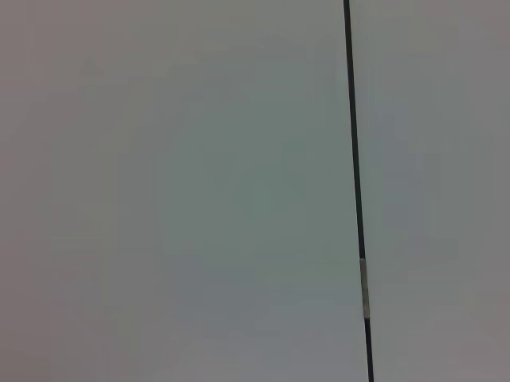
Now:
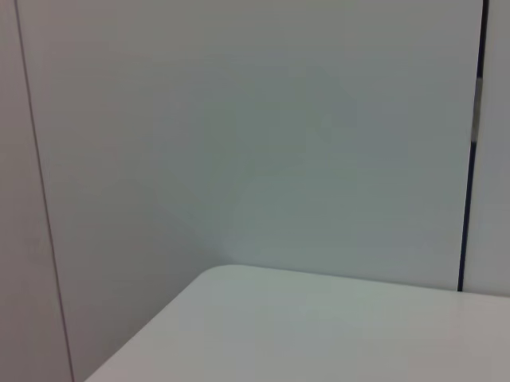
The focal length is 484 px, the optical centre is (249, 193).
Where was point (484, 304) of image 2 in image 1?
out of view
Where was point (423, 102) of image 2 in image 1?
[316, 281]
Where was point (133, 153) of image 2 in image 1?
[33, 338]
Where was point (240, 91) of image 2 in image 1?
[143, 272]
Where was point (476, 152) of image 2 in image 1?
[371, 327]
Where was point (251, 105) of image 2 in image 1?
[155, 286]
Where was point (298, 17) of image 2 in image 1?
[195, 205]
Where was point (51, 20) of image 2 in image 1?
out of view
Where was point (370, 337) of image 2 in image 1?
out of view
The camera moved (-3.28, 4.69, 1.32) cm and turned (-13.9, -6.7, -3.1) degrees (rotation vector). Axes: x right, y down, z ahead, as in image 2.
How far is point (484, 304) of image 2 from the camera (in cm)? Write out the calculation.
Same point in image 1: out of view, so can't triangulate
Estimated depth ≈ 36.1 cm
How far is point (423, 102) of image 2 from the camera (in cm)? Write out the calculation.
Same point in image 1: (316, 281)
Lens distortion: small
Without the rotation = (316, 281) rotated by (13.9, 6.7, 3.1) degrees = (372, 168)
Disparity in y = 168 − 102 = 66 px
Pixels from centre = 168 − 193 = -25 px
Depth = (focal length × move down − pixels from centre × move ahead) ÷ disparity = (484 × 4.69 − (-25) × 1.32) ÷ 66 = (2269.96 − (-33)) ÷ 66 = 2302.96 ÷ 66 = 34.9 cm
